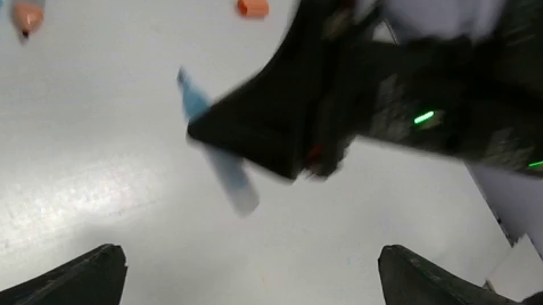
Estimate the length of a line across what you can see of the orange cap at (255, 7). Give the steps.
True size ~ 4.1 cm
Opposite edges: (237, 7), (269, 7)
Size in the image = 269 - 237 = 32 px
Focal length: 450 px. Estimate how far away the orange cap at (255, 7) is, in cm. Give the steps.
Distance from the camera = focal length * true size / size in the image = 450 * 4.1 / 32 = 57.7 cm
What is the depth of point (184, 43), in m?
0.472
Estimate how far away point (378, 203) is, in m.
0.567
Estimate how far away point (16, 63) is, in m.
0.356
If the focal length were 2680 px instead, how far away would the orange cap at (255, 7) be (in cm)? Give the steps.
Distance from the camera = focal length * true size / size in the image = 2680 * 4.1 / 32 = 343.4 cm
